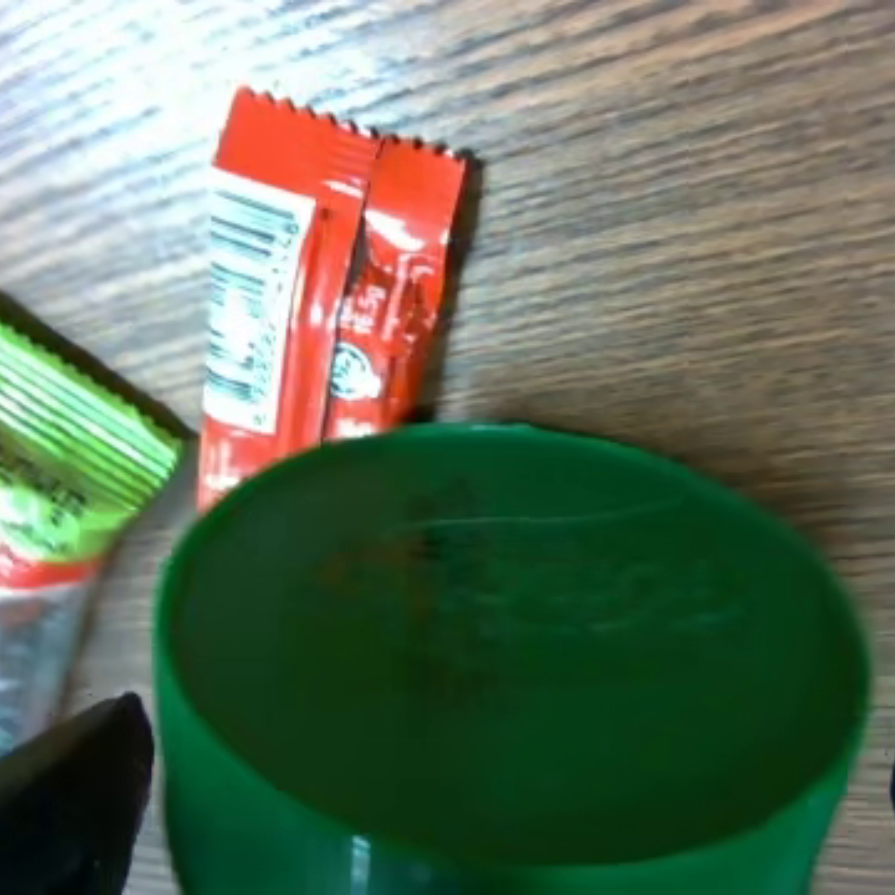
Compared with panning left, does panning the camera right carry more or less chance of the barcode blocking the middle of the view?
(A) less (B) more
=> (A) less
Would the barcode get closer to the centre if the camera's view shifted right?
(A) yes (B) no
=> (B) no
